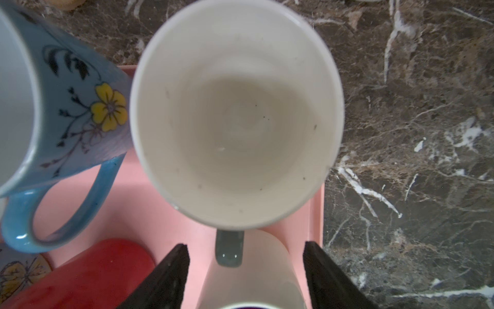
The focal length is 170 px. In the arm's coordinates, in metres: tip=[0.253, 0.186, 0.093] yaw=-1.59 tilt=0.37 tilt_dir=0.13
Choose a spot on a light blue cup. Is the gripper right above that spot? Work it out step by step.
Light blue cup: pixel (65, 130)
Spot straight below the gripper: (244, 252)
Gap right in the picture ≈ -0.074 m
Gap up in the picture ≈ 0.062 m
Picture right, in the arm's axes = (cos(yaw), sin(yaw)) = (cos(-1.59), sin(-1.59)) = (-0.019, -1.000)
Picture up, in the arm's axes = (-sin(yaw), cos(yaw)) = (1.000, -0.019)
Move = gap right * picture right + gap up * picture up = -0.074 * (-0.019, -1.000) + 0.062 * (1.000, -0.019) = (0.063, 0.073) m
New position = tip + move = (0.253, 0.186) + (0.063, 0.073) = (0.316, 0.259) m
Distance to move = sqrt(0.063^2 + 0.073^2) = 0.096 m
Lined up (within 0.02 m)? 0.096 >= 0.02, so no
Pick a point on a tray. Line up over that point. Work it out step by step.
Tray: pixel (136, 216)
Spot straight below the gripper: (244, 252)
Gap right in the picture ≈ -0.117 m
Gap up in the picture ≈ -0.019 m, after correcting for the viewing angle (in raw pixels, the point is above the landing spot)
Picture right, in the arm's axes = (cos(yaw), sin(yaw)) = (cos(-1.59), sin(-1.59)) = (-0.019, -1.000)
Picture up, in the arm's axes = (-sin(yaw), cos(yaw)) = (1.000, -0.019)
Move = gap right * picture right + gap up * picture up = -0.117 * (-0.019, -1.000) + (-0.019) * (1.000, -0.019) = (-0.017, 0.117) m
New position = tip + move = (0.253, 0.186) + (-0.017, 0.117) = (0.236, 0.303) m
Distance to move = sqrt((-0.017)^2 + 0.117^2) = 0.118 m
Lined up before moving (within 0.02 m)? 0.118 >= 0.02, so no
